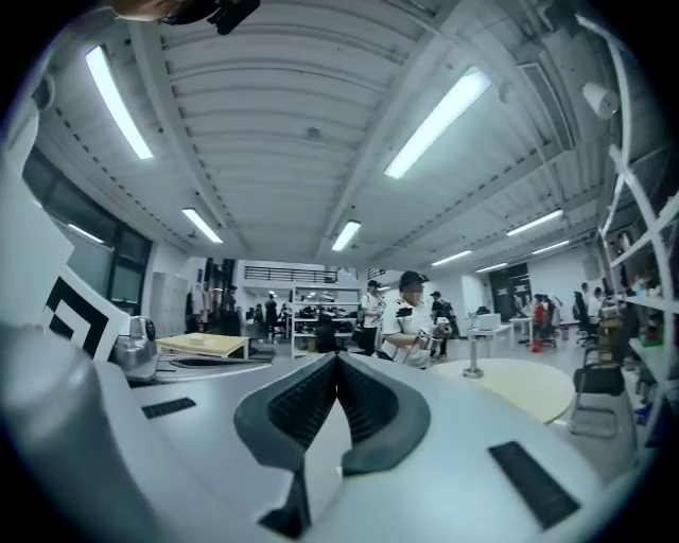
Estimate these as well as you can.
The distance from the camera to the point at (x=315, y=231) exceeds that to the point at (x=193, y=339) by 1.87 m.
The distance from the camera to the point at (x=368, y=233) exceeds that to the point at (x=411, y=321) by 2.17 m.
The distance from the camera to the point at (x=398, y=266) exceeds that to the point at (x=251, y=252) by 0.96 m.
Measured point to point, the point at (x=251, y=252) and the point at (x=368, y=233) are 3.15 m apart.
